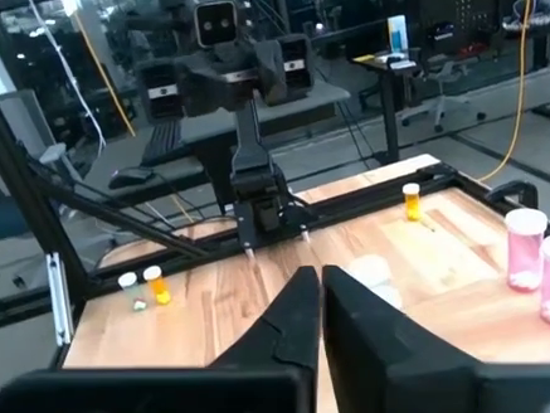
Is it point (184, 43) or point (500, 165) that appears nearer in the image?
point (184, 43)

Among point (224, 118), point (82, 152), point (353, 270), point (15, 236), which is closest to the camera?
point (353, 270)

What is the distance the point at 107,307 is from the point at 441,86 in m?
3.65

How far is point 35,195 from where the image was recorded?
2.133 ft

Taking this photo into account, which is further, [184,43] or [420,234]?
[420,234]

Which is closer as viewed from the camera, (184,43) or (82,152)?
(184,43)

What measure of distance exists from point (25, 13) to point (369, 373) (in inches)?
156.18

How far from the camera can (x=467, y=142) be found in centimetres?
304.6

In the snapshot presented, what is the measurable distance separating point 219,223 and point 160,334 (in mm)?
313

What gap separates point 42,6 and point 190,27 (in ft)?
11.49

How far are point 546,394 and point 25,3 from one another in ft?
13.11

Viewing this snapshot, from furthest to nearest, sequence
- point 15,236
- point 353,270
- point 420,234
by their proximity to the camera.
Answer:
point 15,236
point 420,234
point 353,270

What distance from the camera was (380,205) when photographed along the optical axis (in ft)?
2.54

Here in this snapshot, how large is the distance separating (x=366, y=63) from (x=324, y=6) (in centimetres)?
116.3

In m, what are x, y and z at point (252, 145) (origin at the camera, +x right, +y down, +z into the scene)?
(-0.039, -0.105, 0.709)

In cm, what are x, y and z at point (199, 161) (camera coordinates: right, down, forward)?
(-19.5, -11.6, 106.7)

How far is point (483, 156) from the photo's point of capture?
2.77 m

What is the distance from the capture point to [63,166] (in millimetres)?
2472

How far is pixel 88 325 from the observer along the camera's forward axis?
0.67 metres

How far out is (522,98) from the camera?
3521 mm

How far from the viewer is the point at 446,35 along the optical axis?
7.255ft

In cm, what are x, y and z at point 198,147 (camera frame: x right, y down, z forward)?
(-19.6, -15.0, 105.4)

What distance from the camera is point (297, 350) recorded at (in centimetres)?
6.2
